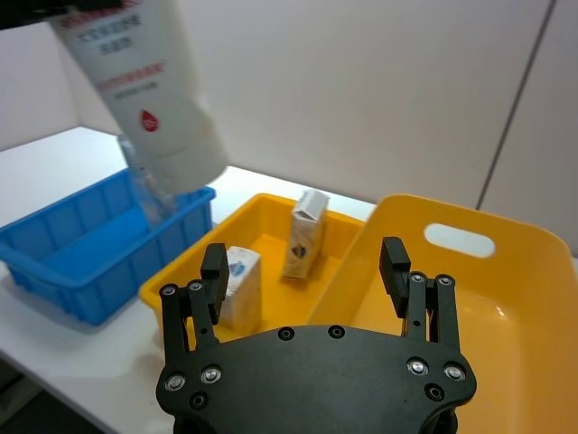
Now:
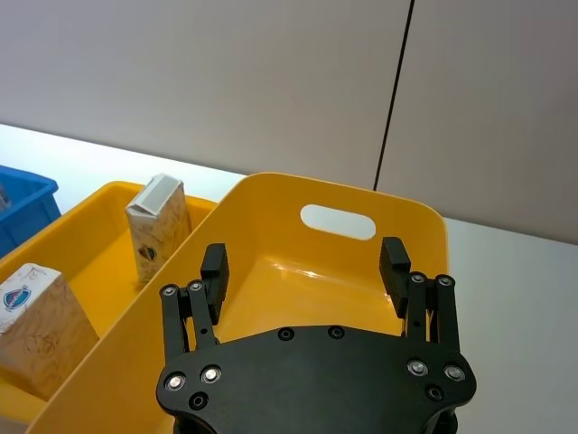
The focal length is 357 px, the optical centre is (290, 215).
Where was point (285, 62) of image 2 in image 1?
[411, 106]
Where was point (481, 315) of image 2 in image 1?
out of view
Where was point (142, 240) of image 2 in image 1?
[298, 241]
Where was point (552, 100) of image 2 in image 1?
out of view
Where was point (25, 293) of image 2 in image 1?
[242, 266]
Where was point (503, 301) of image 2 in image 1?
out of view
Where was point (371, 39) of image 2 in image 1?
[493, 92]
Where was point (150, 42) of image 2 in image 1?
[293, 85]
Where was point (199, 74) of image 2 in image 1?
[330, 112]
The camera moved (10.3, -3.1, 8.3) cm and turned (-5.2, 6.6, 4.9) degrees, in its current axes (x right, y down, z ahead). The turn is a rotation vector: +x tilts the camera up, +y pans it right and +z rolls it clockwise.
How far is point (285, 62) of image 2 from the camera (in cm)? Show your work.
In image 1: (411, 106)
Lens distortion: small
With the camera's turn undone = (411, 106) rotated by (5.2, -6.6, -4.9) degrees = (359, 65)
Parallax in x = 359 - 285 = 74 px
Pixels from centre = 359 - 290 = 69 px
Depth = (focal length * move right - pixels from centre * move ahead) / parallax = (357 * 10.3 - 69 * 8.3) / 74 = (3677.1 - 572.7) / 74 = 3104.4 / 74 = 42.0 cm
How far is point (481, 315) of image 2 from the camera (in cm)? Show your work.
In image 1: out of view, so can't triangulate
Estimated depth ~ 36.5 cm
